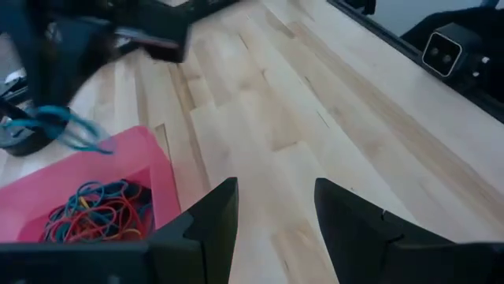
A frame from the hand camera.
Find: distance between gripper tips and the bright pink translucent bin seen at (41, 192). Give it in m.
0.37

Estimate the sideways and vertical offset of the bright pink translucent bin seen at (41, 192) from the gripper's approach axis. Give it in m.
0.30 left, 0.12 down

